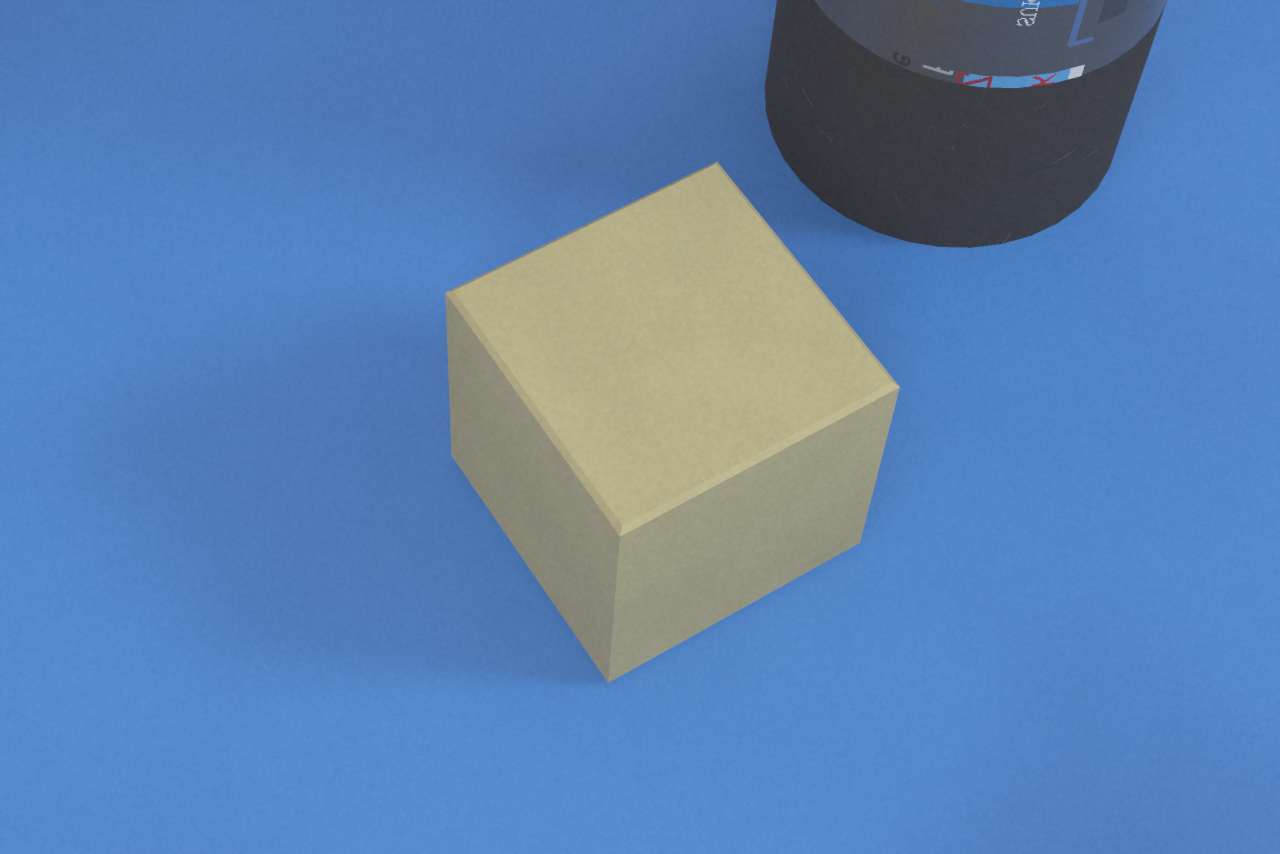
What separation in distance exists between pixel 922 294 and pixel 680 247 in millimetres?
66

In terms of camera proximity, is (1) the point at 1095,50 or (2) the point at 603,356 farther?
(1) the point at 1095,50

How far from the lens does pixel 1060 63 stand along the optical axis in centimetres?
35.0

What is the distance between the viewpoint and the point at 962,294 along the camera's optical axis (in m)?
0.382

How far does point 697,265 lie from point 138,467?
93mm

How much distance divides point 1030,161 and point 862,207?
29 mm

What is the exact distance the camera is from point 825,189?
15.27 inches

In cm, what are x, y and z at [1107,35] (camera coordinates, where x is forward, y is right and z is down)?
(34.9, 6.8, -5.7)

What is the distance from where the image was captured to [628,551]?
1.020 feet

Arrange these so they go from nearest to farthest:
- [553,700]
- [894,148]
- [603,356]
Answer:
[603,356]
[553,700]
[894,148]

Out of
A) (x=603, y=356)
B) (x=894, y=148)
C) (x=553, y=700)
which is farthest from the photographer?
(x=894, y=148)

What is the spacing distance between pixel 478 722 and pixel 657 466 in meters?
0.053

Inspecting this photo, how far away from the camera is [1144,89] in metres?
0.407

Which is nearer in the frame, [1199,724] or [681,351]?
[681,351]

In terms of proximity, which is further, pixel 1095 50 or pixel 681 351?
pixel 1095 50

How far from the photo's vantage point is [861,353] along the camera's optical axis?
32.1cm

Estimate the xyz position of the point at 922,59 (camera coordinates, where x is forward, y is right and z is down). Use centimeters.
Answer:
(35.1, 4.1, -5.4)

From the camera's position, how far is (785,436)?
0.314 m

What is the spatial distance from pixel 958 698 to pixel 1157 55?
5.12 inches

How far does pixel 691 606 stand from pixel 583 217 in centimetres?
7.9

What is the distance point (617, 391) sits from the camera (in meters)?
0.316

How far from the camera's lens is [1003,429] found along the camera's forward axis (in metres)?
0.369

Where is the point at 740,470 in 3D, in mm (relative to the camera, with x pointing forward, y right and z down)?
(312, 13, 6)
